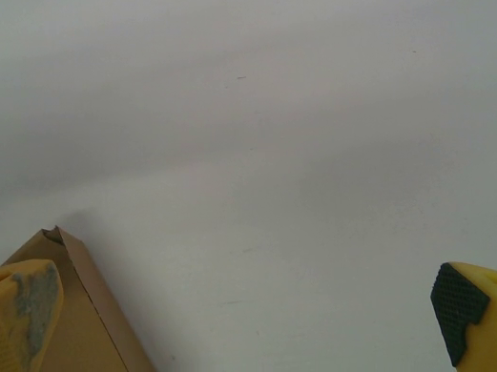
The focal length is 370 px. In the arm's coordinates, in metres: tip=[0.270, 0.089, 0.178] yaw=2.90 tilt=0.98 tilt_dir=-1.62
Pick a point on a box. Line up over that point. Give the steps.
Box: at (94, 339)
Going straight down, the gripper lands at: (319, 319)
Gap right in the picture ≈ -0.153 m
Gap up in the picture ≈ -0.010 m
Picture right, in the arm's axes = (cos(yaw), sin(yaw)) = (cos(2.90), sin(2.90)) = (-0.971, 0.239)
Picture up, in the arm's axes = (-sin(yaw), cos(yaw)) = (-0.239, -0.971)
Move = gap right · picture right + gap up · picture up = -0.153 · (-0.971, 0.239) + (-0.010) · (-0.239, -0.971) = (0.151, -0.027) m
Goal = tip + move = (0.270, 0.089) + (0.151, -0.027) = (0.421, 0.062) m
Distance to move = √(0.151² + (-0.027)²) = 0.153 m
Lined up to begin with (within 0.02 m)? 0.153 ≥ 0.02, so no
